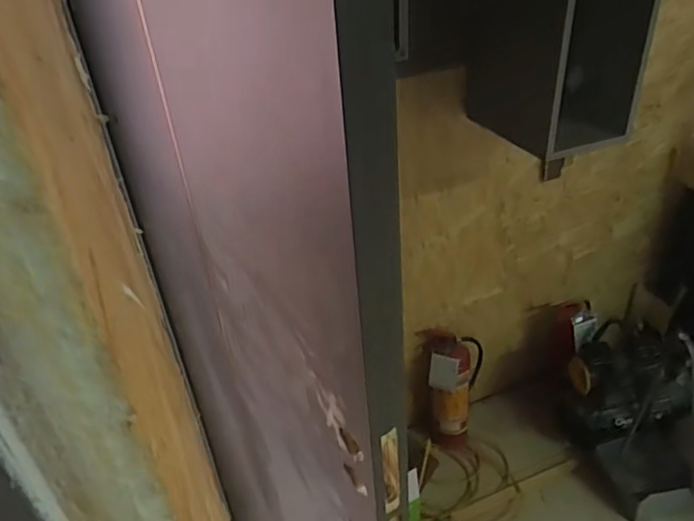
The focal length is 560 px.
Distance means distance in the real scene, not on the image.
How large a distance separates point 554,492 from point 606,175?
0.97 metres

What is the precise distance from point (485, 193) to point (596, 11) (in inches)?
21.24

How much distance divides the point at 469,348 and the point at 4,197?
1772mm

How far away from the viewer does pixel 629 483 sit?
1621mm

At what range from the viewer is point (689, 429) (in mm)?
1608

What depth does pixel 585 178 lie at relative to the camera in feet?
5.46

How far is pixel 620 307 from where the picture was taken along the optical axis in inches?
78.32

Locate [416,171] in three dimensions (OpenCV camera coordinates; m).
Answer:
(0.185, -0.238, 1.488)

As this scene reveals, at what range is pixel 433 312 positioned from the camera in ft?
5.71

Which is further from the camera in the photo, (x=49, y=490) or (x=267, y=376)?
(x=267, y=376)

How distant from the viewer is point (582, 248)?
71.73 inches

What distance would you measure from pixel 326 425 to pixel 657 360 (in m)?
1.46

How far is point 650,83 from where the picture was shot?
1.63 meters

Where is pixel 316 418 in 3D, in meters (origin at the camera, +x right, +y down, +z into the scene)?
(-0.035, 0.180, 0.633)

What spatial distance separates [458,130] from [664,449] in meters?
1.13

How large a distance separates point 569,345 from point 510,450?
15.41 inches

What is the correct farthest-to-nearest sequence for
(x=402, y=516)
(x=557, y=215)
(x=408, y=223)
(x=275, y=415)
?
(x=557, y=215), (x=408, y=223), (x=275, y=415), (x=402, y=516)

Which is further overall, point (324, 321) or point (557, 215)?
point (557, 215)

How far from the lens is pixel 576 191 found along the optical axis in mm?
1689

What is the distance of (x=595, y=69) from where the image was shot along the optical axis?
125.2cm

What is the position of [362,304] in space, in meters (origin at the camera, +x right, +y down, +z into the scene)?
(0.012, 0.034, 0.438)

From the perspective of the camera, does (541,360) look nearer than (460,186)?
No

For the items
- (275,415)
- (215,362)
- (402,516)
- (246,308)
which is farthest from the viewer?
(215,362)
